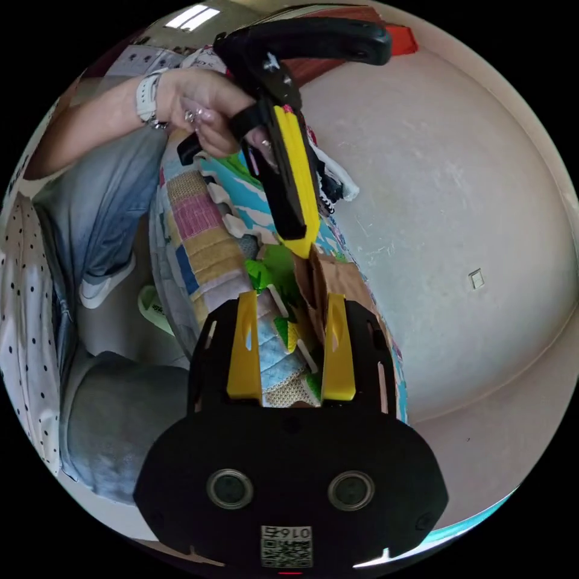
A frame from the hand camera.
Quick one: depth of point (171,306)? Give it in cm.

38.3 centimeters

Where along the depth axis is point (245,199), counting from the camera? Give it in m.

0.330 meters

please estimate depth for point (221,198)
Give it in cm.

27.9 centimeters

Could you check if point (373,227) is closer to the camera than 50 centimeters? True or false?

False

